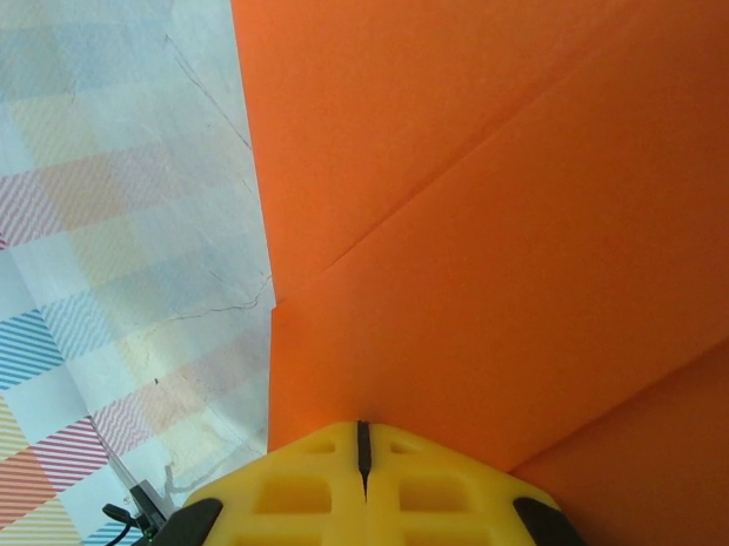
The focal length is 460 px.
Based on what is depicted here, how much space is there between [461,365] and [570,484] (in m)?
0.021

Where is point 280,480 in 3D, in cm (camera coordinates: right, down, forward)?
(-1.3, 3.2, 7.0)

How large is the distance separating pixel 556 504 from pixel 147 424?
29.6cm

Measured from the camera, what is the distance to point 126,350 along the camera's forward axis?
0.252 m

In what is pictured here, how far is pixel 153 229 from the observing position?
0.467 ft

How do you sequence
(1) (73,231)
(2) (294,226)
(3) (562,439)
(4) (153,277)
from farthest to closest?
1. (1) (73,231)
2. (4) (153,277)
3. (2) (294,226)
4. (3) (562,439)

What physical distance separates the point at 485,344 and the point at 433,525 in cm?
2.4

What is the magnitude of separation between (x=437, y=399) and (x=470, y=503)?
1.6cm

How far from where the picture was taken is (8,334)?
60.0 centimetres

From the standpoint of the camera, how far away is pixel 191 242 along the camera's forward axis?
125 millimetres

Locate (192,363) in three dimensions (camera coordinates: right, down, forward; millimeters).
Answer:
(-63, 33, 169)

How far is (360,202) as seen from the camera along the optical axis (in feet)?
0.226

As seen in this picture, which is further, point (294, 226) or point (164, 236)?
point (164, 236)

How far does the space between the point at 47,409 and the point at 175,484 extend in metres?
0.450

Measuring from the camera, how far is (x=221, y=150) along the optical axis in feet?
0.308

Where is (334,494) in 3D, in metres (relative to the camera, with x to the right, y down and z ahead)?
(-0.004, 0.031, 0.065)

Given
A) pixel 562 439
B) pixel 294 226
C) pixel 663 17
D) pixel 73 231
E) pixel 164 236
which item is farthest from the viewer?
pixel 73 231

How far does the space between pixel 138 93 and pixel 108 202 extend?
7.0cm

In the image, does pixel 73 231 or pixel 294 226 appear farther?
pixel 73 231

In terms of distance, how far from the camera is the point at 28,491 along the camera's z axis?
0.624m

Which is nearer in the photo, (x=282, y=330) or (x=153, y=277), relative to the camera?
(x=282, y=330)

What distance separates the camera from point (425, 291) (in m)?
0.067

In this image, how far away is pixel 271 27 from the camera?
0.224 feet
